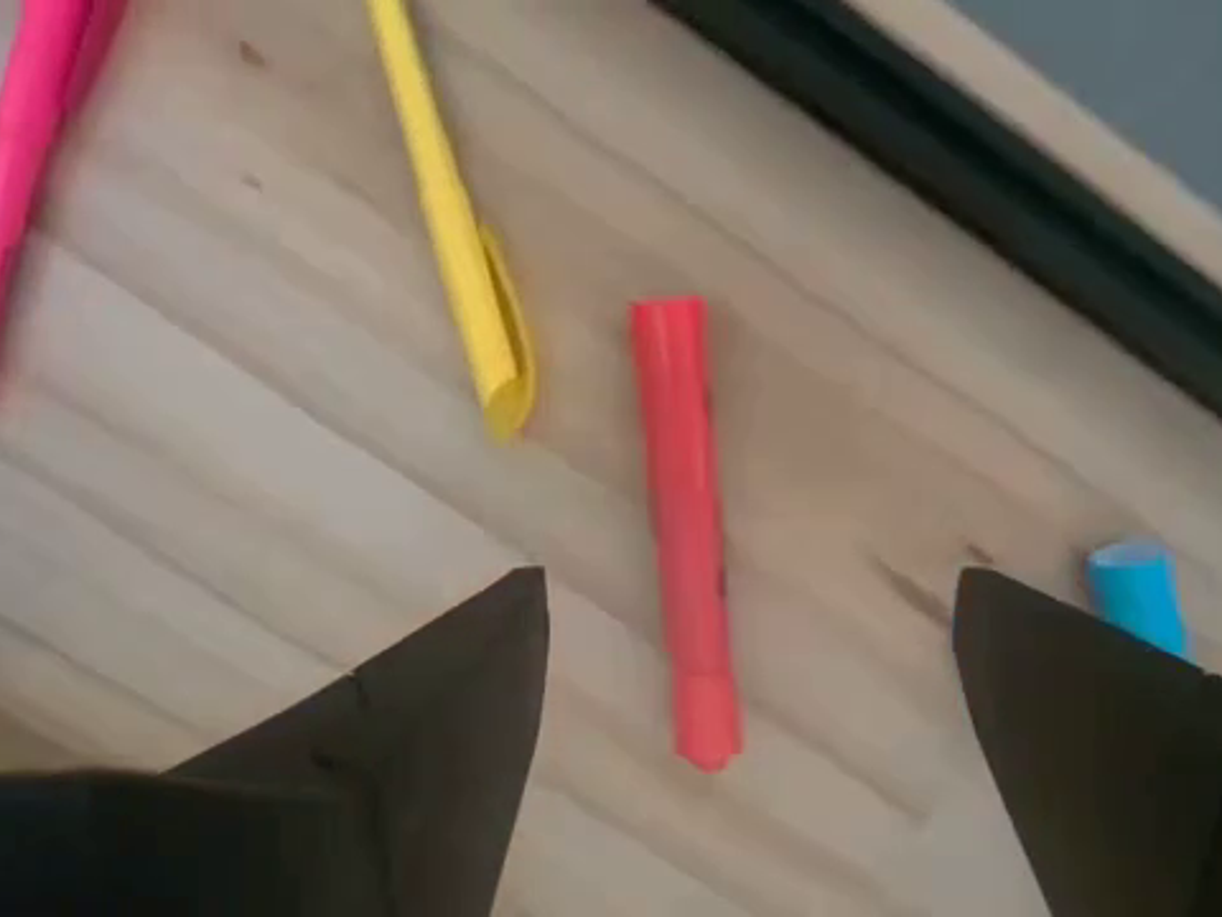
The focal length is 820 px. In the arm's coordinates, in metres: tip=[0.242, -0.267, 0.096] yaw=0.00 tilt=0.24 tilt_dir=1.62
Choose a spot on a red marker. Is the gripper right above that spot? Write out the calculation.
Red marker: at (683, 599)
Spot straight below the gripper: (725, 493)
Error right in the picture ≈ -0.010 m
Error up in the picture ≈ -0.027 m
Picture right, in the arm's axes = (cos(yaw), sin(yaw)) = (cos(0.00), sin(0.00)) = (1.000, 0.000)
Picture up, in the arm's axes = (-sin(yaw), cos(yaw)) = (0.000, 1.000)
Move = error right · picture right + error up · picture up = -0.010 · (1.000, 0.000) + (-0.027) · (0.000, 1.000) = (-0.010, -0.027) m
New position = tip + move = (0.242, -0.267) + (-0.010, -0.027) = (0.232, -0.294) m
Distance to move = √((-0.010)² + (-0.027)²) = 0.029 m
Lined up (within 0.02 m)? 0.029 ≥ 0.02, so no
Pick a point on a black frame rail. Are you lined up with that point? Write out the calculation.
Black frame rail: at (1095, 255)
Spot straight below the gripper: (725, 493)
Error right in the picture ≈ 0.087 m
Error up in the picture ≈ 0.058 m
Picture right, in the arm's axes = (cos(yaw), sin(yaw)) = (cos(0.00), sin(0.00)) = (1.000, 0.000)
Picture up, in the arm's axes = (-sin(yaw), cos(yaw)) = (0.000, 1.000)
Move = error right · picture right + error up · picture up = 0.087 · (1.000, 0.000) + 0.058 · (0.000, 1.000) = (0.087, 0.058) m
New position = tip + move = (0.242, -0.267) + (0.087, 0.058) = (0.329, -0.209) m
Distance to move = √(0.087² + 0.058²) = 0.105 m
Lined up (within 0.02 m)? 0.105 ≥ 0.02, so no
